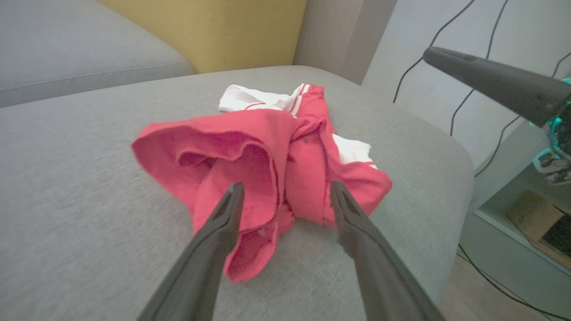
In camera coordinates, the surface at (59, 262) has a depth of 5.2 inches.
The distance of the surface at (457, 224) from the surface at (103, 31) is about 32.0 inches.
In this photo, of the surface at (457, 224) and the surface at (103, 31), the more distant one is the surface at (103, 31).
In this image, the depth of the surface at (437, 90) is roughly 28.2 inches.
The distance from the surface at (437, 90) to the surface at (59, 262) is 36.9 inches.
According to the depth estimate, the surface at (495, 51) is 23.5 inches from the camera.
